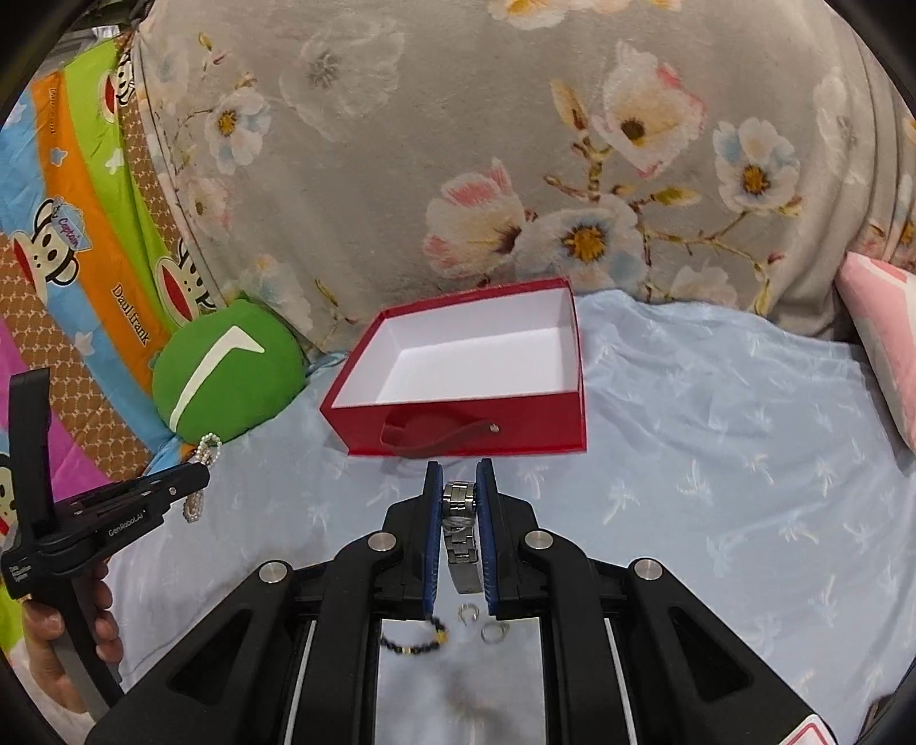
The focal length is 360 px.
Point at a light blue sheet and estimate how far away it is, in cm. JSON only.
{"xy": [745, 456], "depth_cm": 29.5}
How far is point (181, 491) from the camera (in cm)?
17.1
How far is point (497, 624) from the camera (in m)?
0.24
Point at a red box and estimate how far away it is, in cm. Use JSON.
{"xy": [478, 371], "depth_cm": 54.4}
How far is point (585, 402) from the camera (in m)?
0.44
